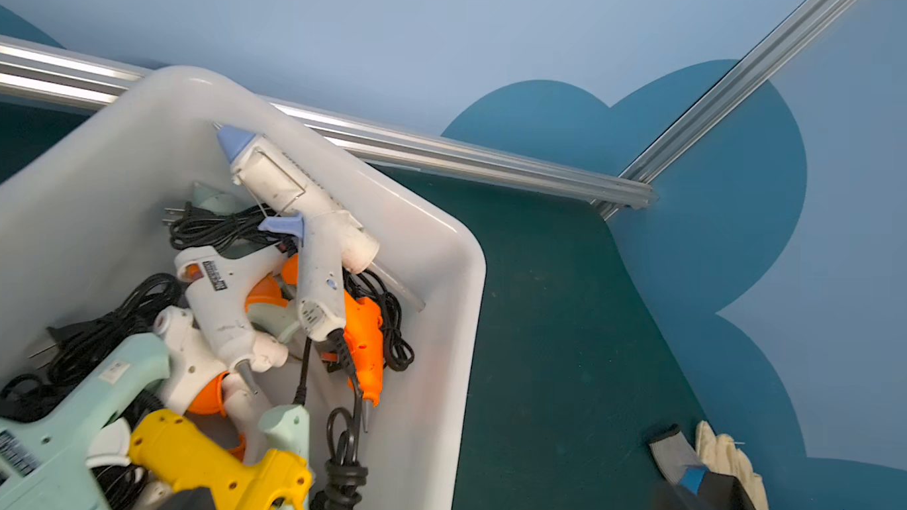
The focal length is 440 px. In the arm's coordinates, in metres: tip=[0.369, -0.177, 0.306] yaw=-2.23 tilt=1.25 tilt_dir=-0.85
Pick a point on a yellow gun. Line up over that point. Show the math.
Yellow gun: pixel (171, 448)
Where the gripper would land: below the picture
Error right in the picture ≈ -0.057 m
Error up in the picture ≈ 0.064 m
Picture right, in the arm's axes = (cos(yaw), sin(yaw)) = (cos(-2.23), sin(-2.23)) = (-0.612, -0.790)
Picture up, in the arm's axes = (-sin(yaw), cos(yaw)) = (0.790, -0.612)
Move = error right · picture right + error up · picture up = -0.057 · (-0.612, -0.790) + 0.064 · (0.790, -0.612) = (0.085, 0.006) m
Goal = tip + move = (0.369, -0.177) + (0.085, 0.006) = (0.454, -0.171) m
Length of the move = √(0.085² + 0.006²) = 0.085 m
Lined up to begin with (within 0.02 m)? 0.085 ≥ 0.02, so no
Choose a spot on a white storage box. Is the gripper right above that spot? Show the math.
White storage box: pixel (43, 255)
Where the gripper would land: below the picture
Error right in the picture ≈ -0.161 m
Error up in the picture ≈ 0.149 m
Picture right, in the arm's axes = (cos(yaw), sin(yaw)) = (cos(-2.23), sin(-2.23)) = (-0.612, -0.790)
Picture up, in the arm's axes = (-sin(yaw), cos(yaw)) = (0.790, -0.612)
Move = error right · picture right + error up · picture up = -0.161 · (-0.612, -0.790) + 0.149 · (0.790, -0.612) = (0.216, 0.036) m
Goal = tip + move = (0.369, -0.177) + (0.216, 0.036) = (0.585, -0.141) m
Length of the move = √(0.216² + 0.036²) = 0.219 m
Lined up (within 0.02 m)? 0.219 ≥ 0.02, so no
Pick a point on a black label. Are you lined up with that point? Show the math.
Black label: pixel (7, 443)
Where the gripper would land: below the picture
Error right in the picture ≈ -0.131 m
Error up in the picture ≈ 0.053 m
Picture right, in the arm's axes = (cos(yaw), sin(yaw)) = (cos(-2.23), sin(-2.23)) = (-0.612, -0.790)
Picture up, in the arm's axes = (-sin(yaw), cos(yaw)) = (0.790, -0.612)
Move = error right · picture right + error up · picture up = -0.131 · (-0.612, -0.790) + 0.053 · (0.790, -0.612) = (0.122, 0.071) m
Goal = tip + move = (0.369, -0.177) + (0.122, 0.071) = (0.491, -0.106) m
Length of the move = √(0.122² + 0.071²) = 0.141 m
Lined up (within 0.02 m)? 0.141 ≥ 0.02, so no
